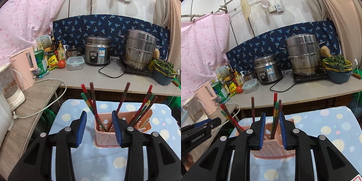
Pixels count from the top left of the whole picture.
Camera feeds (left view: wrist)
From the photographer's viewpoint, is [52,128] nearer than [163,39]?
Yes

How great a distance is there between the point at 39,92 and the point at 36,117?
0.181m

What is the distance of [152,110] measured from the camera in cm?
37.9

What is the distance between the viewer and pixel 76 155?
9.80 inches

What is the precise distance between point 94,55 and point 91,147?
0.639 meters

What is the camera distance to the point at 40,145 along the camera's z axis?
0.053 meters

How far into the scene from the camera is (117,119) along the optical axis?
3.64 inches

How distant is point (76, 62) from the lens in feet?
2.152

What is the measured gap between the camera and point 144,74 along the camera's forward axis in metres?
0.621

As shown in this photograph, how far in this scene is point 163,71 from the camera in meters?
0.454

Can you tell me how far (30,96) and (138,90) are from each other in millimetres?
650

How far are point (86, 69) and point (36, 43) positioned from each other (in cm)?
64.8

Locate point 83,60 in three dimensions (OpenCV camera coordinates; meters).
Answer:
(-0.066, -0.259, 0.698)

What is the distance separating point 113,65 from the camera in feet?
2.505

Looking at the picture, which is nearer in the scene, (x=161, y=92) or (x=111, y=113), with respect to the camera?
(x=111, y=113)

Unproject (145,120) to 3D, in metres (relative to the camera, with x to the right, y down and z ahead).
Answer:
(0.188, 0.106, 0.237)

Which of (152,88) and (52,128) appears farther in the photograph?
(152,88)
